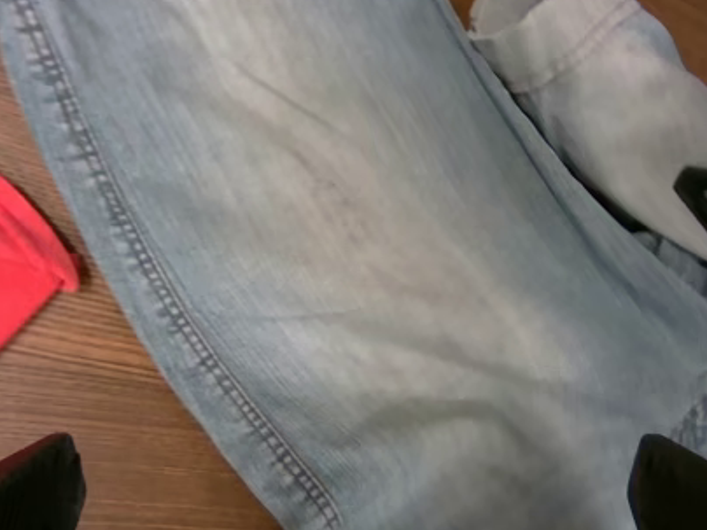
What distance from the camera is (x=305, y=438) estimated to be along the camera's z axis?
10.30 inches

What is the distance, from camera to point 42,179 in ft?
0.76

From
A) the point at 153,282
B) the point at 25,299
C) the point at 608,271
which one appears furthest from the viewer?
the point at 608,271

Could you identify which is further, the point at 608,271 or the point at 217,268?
the point at 608,271

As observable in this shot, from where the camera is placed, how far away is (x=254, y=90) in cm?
26.3

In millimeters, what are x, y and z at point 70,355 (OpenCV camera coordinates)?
(-115, 37, 232)

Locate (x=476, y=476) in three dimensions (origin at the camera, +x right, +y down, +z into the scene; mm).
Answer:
(63, 108, 289)

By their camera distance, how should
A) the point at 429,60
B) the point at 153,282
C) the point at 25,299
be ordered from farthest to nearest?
the point at 429,60, the point at 153,282, the point at 25,299

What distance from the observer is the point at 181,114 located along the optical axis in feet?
0.83

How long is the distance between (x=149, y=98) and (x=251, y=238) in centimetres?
7.5

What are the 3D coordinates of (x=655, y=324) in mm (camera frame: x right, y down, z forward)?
(176, 35, 326)

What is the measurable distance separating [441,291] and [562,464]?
118 mm

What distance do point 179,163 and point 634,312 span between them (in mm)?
258

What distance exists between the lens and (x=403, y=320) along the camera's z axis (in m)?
0.28

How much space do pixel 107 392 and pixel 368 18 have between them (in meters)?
0.21

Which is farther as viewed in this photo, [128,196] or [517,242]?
[517,242]

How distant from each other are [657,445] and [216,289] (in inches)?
7.82

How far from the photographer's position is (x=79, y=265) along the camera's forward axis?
0.23 m

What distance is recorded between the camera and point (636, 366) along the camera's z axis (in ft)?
1.05

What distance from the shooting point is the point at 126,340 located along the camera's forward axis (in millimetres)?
240

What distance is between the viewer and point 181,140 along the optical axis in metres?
0.25

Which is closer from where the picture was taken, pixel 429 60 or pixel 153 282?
pixel 153 282

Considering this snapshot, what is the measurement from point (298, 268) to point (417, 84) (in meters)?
0.11
